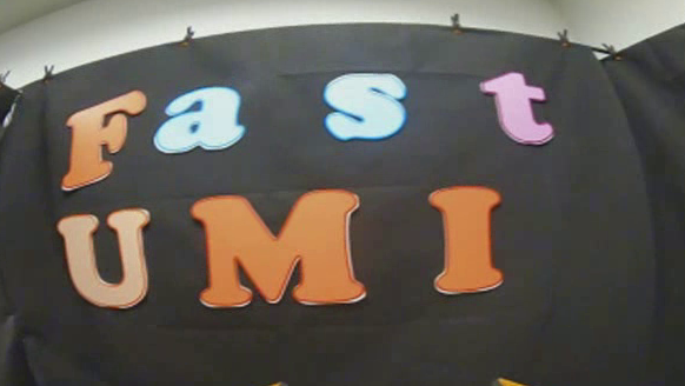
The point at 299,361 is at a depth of 76.7 cm.
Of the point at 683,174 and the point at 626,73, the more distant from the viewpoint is the point at 626,73.
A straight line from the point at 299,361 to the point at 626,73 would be 135.1 cm long.
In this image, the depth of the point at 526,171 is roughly 86.1 cm.
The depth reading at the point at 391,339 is 77.3 cm.
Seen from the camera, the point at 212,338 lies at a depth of 78.3 cm.
